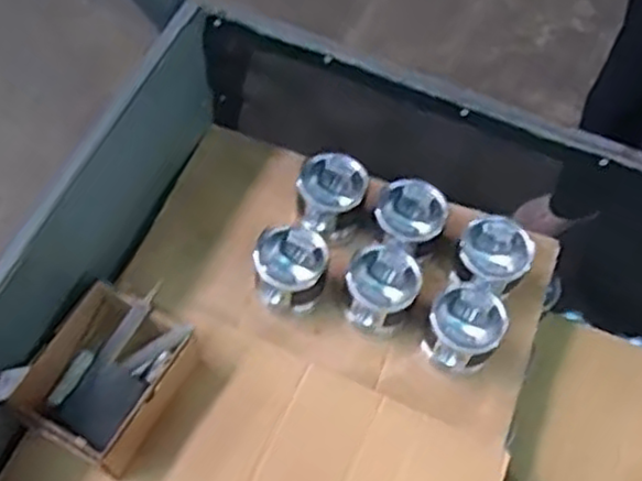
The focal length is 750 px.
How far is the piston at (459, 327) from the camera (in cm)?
101.3
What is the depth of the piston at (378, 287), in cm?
104.3
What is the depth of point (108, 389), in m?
0.920
